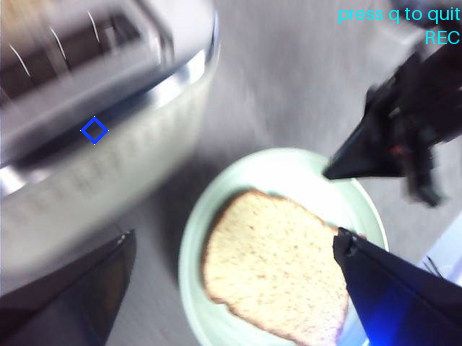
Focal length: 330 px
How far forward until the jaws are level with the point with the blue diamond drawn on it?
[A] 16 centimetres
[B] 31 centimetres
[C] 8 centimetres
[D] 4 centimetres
C
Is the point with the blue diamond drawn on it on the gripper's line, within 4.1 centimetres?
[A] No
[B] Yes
A
